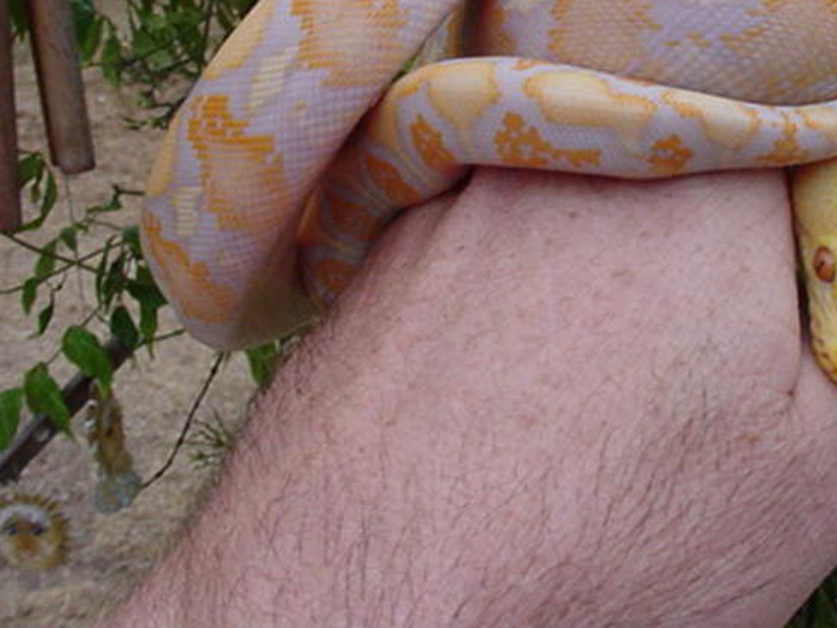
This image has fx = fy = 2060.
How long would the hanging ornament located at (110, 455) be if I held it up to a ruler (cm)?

6.3

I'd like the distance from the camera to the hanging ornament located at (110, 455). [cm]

105.3

